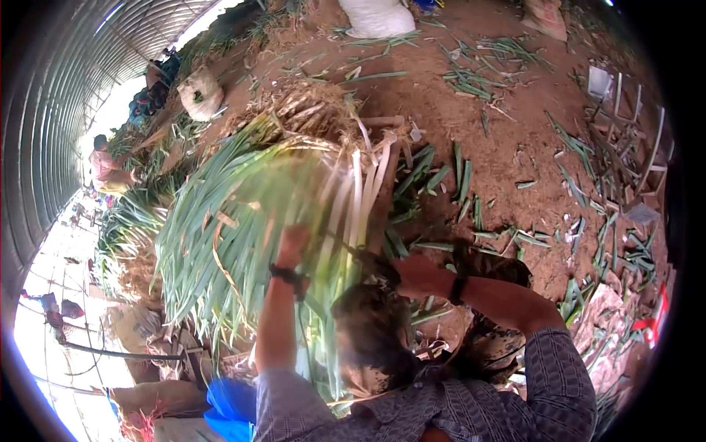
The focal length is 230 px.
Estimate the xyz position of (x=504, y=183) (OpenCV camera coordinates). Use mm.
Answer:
(729, -128, 791)

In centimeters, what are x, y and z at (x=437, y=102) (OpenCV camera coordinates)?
(54.8, -60.4, 104.9)

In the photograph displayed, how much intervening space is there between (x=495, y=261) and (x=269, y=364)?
0.532 m

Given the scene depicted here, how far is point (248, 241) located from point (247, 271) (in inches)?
3.45

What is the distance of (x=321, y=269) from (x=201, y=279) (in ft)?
1.163

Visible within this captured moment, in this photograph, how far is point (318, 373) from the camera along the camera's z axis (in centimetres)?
73.5

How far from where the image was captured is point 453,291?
0.355 meters

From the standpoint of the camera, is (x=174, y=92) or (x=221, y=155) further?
(x=174, y=92)

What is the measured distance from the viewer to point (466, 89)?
39.48 inches

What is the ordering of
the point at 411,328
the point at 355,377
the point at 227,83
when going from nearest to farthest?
the point at 355,377
the point at 411,328
the point at 227,83

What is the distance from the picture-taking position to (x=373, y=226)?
0.612 meters

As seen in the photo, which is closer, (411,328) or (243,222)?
(243,222)

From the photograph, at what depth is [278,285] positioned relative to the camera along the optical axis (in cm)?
42.9

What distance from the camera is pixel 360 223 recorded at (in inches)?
23.96

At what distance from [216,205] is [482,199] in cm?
100.2

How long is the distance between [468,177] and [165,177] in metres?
2.435

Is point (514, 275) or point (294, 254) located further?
point (294, 254)

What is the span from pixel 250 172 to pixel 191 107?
200.2cm

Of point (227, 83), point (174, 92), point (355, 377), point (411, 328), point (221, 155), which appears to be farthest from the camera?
point (174, 92)

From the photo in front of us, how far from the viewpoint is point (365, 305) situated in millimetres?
417

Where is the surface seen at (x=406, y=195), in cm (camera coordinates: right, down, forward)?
(29.9, -7.5, 95.1)

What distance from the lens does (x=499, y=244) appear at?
73.4cm

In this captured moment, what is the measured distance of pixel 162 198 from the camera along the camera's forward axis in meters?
1.472
